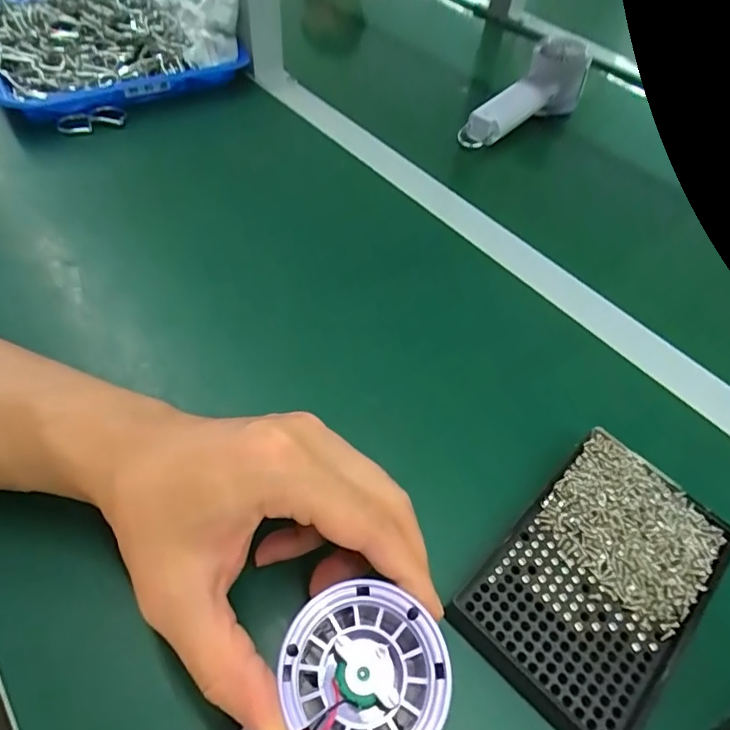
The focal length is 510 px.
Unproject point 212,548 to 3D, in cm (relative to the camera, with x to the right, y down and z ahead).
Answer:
(-5.5, 6.6, 18.2)

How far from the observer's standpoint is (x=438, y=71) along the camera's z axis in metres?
0.860

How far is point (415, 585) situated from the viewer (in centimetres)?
20.0

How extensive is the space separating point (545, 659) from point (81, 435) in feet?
0.741

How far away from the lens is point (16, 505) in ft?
0.823

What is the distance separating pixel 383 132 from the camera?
686 millimetres

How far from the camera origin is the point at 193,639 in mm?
173

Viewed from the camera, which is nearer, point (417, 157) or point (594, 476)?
point (594, 476)

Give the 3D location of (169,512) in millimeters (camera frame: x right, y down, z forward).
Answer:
(-72, 54, 185)

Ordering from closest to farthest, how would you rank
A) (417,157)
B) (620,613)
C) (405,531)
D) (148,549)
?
(148,549) → (405,531) → (620,613) → (417,157)

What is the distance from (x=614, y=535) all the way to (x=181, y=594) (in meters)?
0.210

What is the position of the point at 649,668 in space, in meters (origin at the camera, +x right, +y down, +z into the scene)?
(0.129, 0.138, 0.231)

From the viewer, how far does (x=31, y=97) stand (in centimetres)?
48.9

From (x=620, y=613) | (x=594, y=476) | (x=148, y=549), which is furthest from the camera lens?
(x=594, y=476)

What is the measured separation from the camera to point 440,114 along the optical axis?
68.4cm

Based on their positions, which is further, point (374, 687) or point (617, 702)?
point (617, 702)

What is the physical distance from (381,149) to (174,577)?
2.154ft

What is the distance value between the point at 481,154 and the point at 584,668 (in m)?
0.487

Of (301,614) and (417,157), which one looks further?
(417,157)

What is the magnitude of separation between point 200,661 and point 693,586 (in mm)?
229

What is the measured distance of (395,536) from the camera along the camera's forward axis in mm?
200

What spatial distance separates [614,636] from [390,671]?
0.380 ft

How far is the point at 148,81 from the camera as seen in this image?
480 mm
